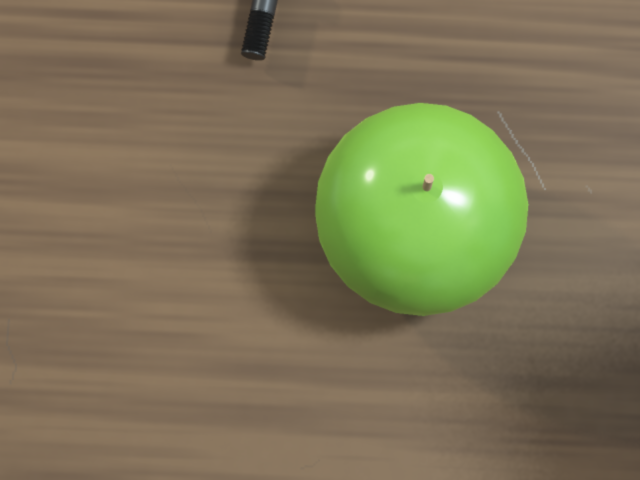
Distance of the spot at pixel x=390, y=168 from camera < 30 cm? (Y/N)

N

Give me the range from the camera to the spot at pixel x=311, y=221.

Around 55.5 cm.

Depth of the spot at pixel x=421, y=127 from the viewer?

It's about 50.7 cm away.

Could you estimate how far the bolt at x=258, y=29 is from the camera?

Depth: 55.6 cm.

